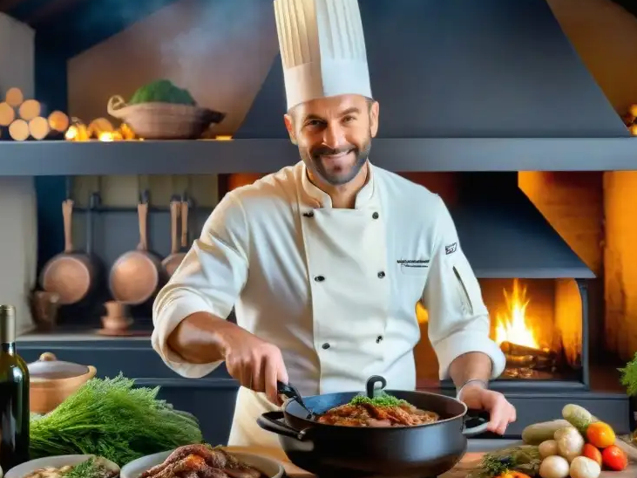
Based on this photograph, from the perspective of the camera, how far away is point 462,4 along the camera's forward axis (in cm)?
419

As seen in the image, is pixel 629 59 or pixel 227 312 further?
pixel 629 59

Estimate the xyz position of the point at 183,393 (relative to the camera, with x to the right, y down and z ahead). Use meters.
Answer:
(-0.65, 0.74, 4.01)

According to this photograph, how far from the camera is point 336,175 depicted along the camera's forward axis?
2117mm

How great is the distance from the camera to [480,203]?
431 centimetres

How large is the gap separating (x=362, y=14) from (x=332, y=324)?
2471 millimetres

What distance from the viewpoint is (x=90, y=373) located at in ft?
8.48

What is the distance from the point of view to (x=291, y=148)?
3.81 meters

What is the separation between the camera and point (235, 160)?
3848 mm

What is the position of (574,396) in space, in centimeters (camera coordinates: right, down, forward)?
(120, 74, 384)

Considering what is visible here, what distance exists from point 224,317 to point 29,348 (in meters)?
2.31

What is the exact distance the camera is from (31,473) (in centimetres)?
165

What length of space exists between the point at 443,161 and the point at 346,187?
159 cm

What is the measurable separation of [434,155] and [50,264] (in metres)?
2.21

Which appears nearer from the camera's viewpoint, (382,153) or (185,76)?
(382,153)

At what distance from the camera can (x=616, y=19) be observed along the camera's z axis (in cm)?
482

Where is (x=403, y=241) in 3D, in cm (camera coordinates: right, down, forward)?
(24, 1, 233)

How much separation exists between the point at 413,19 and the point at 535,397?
1.96m

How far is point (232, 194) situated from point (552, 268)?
2092 millimetres

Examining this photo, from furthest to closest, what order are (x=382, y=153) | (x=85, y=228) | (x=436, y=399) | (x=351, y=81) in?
(x=85, y=228) → (x=382, y=153) → (x=351, y=81) → (x=436, y=399)

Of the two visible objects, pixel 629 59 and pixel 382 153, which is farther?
pixel 629 59

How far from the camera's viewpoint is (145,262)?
14.5 ft

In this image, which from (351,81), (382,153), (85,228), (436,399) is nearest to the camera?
(436,399)
